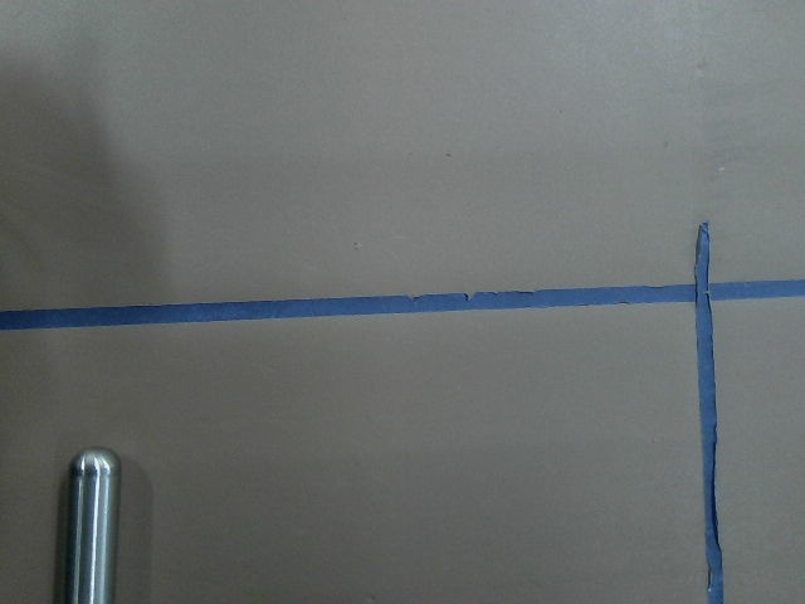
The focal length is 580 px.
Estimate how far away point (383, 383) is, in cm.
31.9
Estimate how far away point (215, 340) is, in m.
0.31
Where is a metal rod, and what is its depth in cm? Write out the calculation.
Position in the image: (96, 466)
Edges: (68, 525), (115, 527)
Size in the image = √((115 - 68)² + (527 - 525)²) = 47 px
Physical size ≈ 2.3 cm
Distance from the camera = focal length × physical size / size in the image = 580 × 2.3 / 47 = 28.4 cm
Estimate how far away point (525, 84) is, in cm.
32.7
